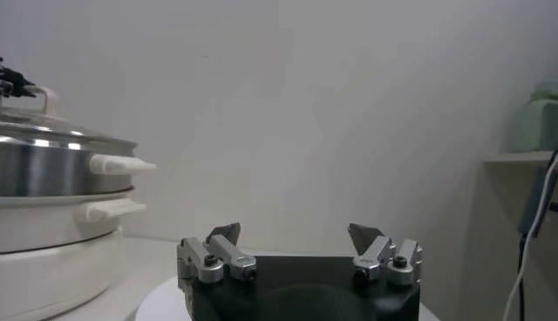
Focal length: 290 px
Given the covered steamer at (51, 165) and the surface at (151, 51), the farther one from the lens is the surface at (151, 51).
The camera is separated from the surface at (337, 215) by 0.716 m.
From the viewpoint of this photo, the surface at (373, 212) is 0.720 m away.
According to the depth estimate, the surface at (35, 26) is 0.697 m from the camera.
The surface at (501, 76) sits 0.723 m from the camera.
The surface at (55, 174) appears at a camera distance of 0.316 m.
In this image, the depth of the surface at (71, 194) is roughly 0.331 m.
